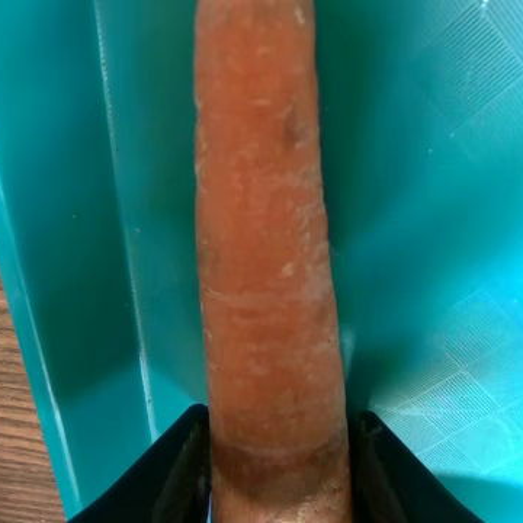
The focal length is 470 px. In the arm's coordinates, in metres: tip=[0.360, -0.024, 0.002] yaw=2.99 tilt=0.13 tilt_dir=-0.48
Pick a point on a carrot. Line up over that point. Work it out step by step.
Carrot: pixel (279, 448)
Spot straight below the gripper: (278, 429)
Offset right in the image ~ 0.001 m
Offset up in the image ~ 0.011 m, after correcting for the viewing angle (in raw pixels, the point is below the landing spot)
Image right, in the arm's axes = (cos(yaw), sin(yaw)) = (cos(2.99), sin(2.99)) = (-0.989, 0.151)
Image up, in the arm's axes = (-sin(yaw), cos(yaw)) = (-0.151, -0.989)
Move = offset right * image right + offset up * image up = 0.001 * (-0.989, 0.151) + 0.011 * (-0.151, -0.989) = (-0.003, -0.011) m
Goal = tip + move = (0.360, -0.024) + (-0.003, -0.011) = (0.357, -0.035) m
Distance to move = sqrt((-0.003)**2 + (-0.011)**2) = 0.011 m
Lined up to begin with (within 0.02 m)? 0.011 < 0.02, so yes
